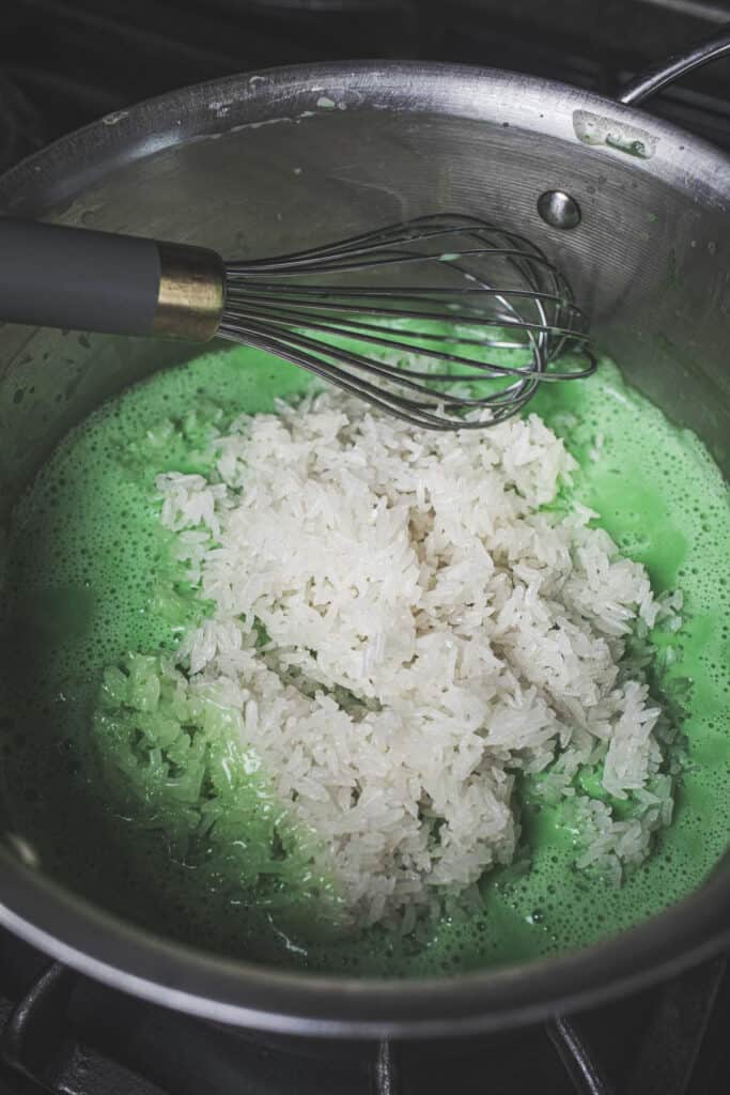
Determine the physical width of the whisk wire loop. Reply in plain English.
The breadth of the whisk wire loop is about 7.2 cm.
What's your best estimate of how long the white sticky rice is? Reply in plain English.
The true length of the white sticky rice, not its pixel size, is 18.5 cm.
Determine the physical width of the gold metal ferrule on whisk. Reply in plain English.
The width across the gold metal ferrule on whisk works out to 2.6 cm.
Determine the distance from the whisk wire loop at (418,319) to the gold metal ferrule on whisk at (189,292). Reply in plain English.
Taking depth into account, the whisk wire loop at (418,319) and the gold metal ferrule on whisk at (189,292) are 17.5 cm apart.
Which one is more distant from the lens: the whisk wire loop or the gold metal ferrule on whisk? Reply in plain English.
Given the whisk wire loop and the gold metal ferrule on whisk, the farther one from the lens is the whisk wire loop.
